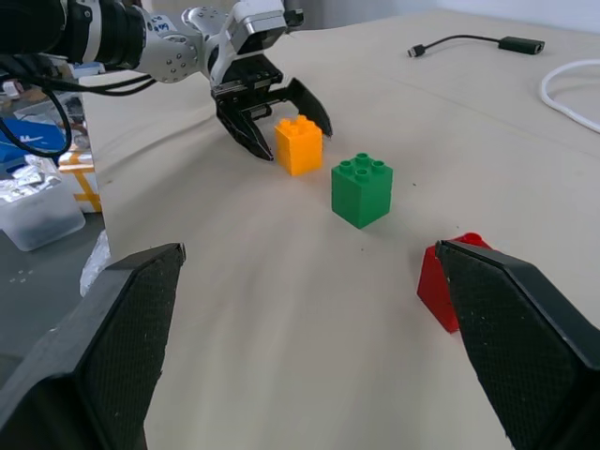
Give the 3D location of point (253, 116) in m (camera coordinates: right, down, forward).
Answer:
(-0.042, -0.113, 0.387)

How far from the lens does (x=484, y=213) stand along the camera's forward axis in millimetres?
268

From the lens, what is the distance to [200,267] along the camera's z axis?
9.95 inches

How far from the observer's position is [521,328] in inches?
2.66

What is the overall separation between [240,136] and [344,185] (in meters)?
0.146

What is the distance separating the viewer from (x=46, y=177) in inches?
53.78

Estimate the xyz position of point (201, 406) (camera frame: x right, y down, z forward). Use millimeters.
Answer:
(-45, 89, 178)

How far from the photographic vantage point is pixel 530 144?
0.335 meters

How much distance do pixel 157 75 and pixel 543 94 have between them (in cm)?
41.7

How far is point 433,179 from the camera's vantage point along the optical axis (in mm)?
307

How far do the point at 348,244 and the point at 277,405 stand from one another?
4.67 inches

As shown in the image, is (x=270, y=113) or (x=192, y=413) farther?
(x=270, y=113)

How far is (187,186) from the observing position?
335mm

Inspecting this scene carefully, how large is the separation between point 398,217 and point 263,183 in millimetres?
122

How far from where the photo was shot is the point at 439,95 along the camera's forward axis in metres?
0.446

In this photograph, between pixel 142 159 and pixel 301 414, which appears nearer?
pixel 301 414

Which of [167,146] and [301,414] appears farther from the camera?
[167,146]
